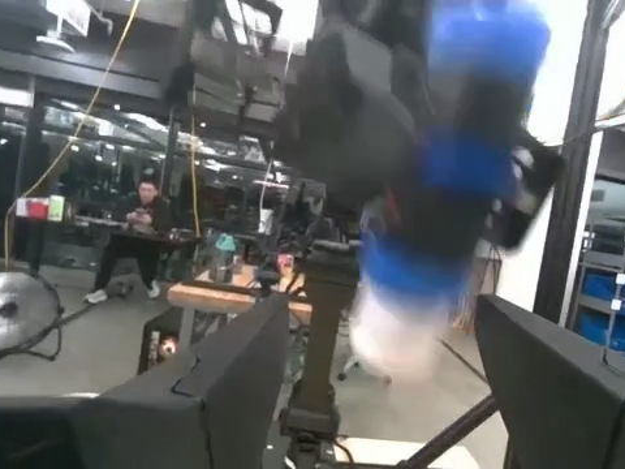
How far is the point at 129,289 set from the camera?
449.0 cm

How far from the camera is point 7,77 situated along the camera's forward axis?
438.3 cm

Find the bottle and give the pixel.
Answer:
[453, 156]

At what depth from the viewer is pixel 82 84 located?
4502 millimetres

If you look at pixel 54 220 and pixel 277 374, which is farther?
pixel 54 220

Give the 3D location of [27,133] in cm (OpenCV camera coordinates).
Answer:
(-277.5, -98.8, 438.7)

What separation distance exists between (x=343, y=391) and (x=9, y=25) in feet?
15.205

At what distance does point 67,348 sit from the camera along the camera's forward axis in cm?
320.5

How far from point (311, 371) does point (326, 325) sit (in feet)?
0.289

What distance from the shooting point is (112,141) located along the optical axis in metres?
4.546

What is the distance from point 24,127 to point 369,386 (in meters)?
4.116

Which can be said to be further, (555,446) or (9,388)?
(9,388)

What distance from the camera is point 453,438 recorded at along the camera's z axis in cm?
66.4

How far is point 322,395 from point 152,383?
0.614 meters

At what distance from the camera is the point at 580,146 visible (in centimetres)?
63.4

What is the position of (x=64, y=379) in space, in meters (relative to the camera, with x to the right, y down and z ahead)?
(-1.537, 0.907, 2.751)

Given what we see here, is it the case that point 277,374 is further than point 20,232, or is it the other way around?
point 20,232

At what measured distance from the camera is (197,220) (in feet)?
15.097
